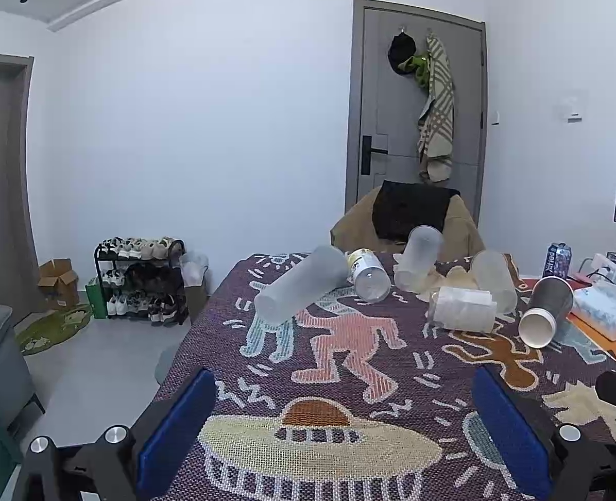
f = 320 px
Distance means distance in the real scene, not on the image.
Input: How far is point (411,446) located from point (187,362)? No need to be exact. Reply in plain English.
Output: roughly 270 mm
Input: For this image, determine the depth of point (117,135). No need to be exact. Reply in plain English.
Output: 1759 mm, roughly.
Input: Which is closer to where the photo was taken from, point (411,446) or point (596,245)? Reply in plain English.
Output: Point (411,446).
Input: Now find how far point (117,135) is from point (321,497). No need to be exact. Reply in plain English.
Output: Roughly 2264 mm in a straight line.
